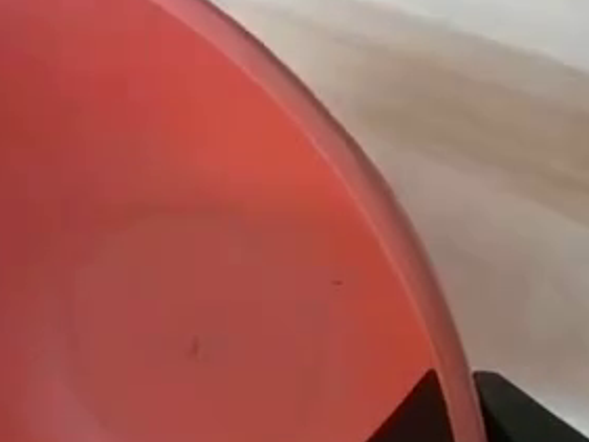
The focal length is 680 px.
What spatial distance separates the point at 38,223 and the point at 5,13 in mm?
40

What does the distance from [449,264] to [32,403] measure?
0.324 feet

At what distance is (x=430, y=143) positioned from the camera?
0.551 ft

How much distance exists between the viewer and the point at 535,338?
16.0 centimetres

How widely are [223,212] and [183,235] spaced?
10 mm

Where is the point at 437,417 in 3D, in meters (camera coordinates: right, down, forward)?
(0.018, 0.025, 0.081)

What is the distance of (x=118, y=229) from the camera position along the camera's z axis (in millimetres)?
136

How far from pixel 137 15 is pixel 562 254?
10.6 centimetres

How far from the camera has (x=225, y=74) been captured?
0.365 feet

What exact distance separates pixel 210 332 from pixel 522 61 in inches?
3.70

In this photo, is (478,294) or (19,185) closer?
(19,185)

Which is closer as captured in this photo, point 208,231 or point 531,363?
point 208,231

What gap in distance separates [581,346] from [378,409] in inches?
2.64

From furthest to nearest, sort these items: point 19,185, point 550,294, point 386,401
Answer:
point 550,294
point 19,185
point 386,401

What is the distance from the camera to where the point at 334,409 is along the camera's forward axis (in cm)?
12.3

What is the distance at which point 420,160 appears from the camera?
169 mm

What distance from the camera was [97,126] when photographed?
0.416 feet

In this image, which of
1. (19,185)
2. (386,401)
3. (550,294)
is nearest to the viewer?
(386,401)

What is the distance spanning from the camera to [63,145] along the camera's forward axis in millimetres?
130

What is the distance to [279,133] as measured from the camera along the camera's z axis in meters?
0.113

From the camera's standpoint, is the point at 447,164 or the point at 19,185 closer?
the point at 19,185

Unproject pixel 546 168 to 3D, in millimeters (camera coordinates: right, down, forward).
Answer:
(60, -13, 156)

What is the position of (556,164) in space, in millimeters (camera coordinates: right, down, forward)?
(62, -14, 155)
